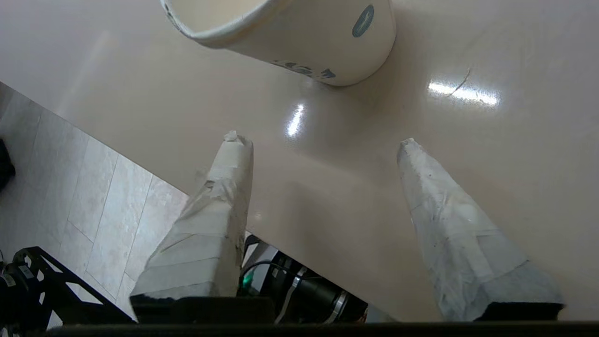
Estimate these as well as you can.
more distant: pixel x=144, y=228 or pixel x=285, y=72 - Pixel x=144, y=228
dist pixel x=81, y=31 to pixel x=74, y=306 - 428 mm
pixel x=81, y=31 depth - 309 mm
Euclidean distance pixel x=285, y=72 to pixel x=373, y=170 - 80 mm
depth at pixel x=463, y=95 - 136 mm
